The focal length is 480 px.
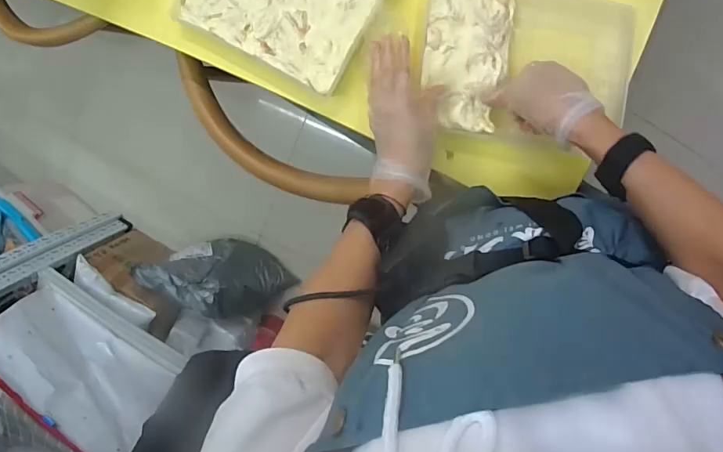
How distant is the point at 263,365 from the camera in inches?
12.48

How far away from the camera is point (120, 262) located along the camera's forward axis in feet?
4.32

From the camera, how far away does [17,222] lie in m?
1.22

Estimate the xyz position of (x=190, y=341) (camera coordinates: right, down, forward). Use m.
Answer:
(-0.467, 0.322, 1.242)

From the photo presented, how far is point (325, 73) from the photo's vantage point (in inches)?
20.52

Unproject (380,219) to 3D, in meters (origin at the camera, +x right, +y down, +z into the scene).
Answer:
(0.018, -0.006, 0.443)

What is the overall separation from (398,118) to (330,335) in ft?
0.72

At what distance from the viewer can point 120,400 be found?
0.93 meters

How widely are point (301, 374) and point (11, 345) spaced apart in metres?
0.91

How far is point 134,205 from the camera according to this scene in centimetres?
156.6

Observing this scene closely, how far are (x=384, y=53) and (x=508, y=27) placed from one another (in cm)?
14.3

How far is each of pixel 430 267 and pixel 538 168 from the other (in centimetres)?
20.2

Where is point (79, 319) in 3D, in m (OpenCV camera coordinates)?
(-0.709, 0.244, 1.051)

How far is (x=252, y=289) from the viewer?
132.3cm

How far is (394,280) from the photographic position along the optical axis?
0.41 metres

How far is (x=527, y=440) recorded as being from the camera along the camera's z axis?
0.17m
